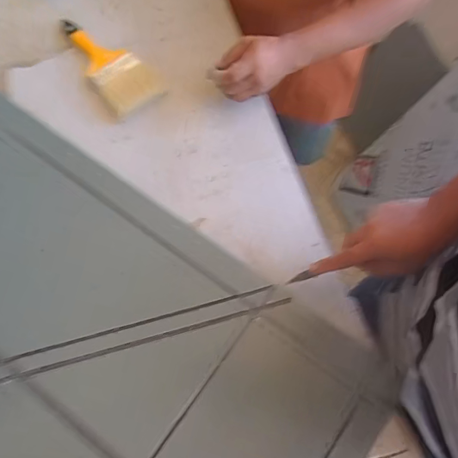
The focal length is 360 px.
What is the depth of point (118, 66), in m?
0.633
